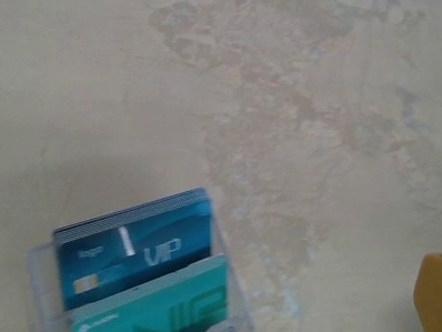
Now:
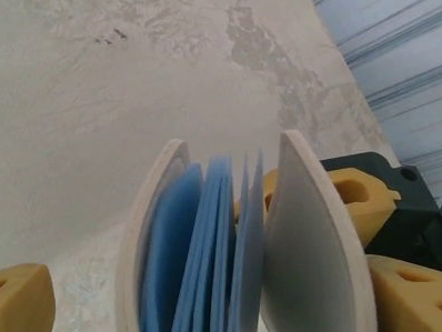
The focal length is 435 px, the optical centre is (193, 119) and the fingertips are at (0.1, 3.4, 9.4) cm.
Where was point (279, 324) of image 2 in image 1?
out of view
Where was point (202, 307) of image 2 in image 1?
out of view
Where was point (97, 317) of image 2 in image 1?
out of view
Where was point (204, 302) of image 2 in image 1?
out of view
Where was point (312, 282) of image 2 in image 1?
out of view
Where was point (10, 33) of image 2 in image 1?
[383, 191]
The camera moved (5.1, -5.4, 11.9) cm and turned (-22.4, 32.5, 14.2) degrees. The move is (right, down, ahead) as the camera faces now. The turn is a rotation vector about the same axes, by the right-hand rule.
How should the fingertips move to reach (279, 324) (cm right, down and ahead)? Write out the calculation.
Same point in image 1: out of view, so can't triangulate
Estimated depth ≈ 11.9 cm
Right of the camera = (x - centre x) * depth / focal length = (279 - 193) * 11.9 / 435 = 2.4 cm
Down from the camera = (y - centre y) * depth / focal length = (324 - 119) * 11.9 / 435 = 5.6 cm
Offset = (right, down, depth) - fingertips = (2.4, 5.6, 11.9) - (0.1, 3.4, 9.4) = (2.3, 2.2, 2.5) cm
Between the fingers? no
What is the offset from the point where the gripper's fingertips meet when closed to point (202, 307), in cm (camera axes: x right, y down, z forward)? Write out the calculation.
Same point in image 1: out of view, so can't triangulate
Estimated depth ≈ 8.1 cm
Right of the camera = (x - centre x) * depth / focal length = (202 - 193) * 8.1 / 435 = 0.2 cm
Down from the camera = (y - centre y) * depth / focal length = (307 - 119) * 8.1 / 435 = 3.5 cm
Offset = (right, down, depth) - fingertips = (0.2, 3.5, 8.1) - (0.1, 3.4, 9.4) = (0.1, 0.1, -1.3) cm
Between the fingers? yes
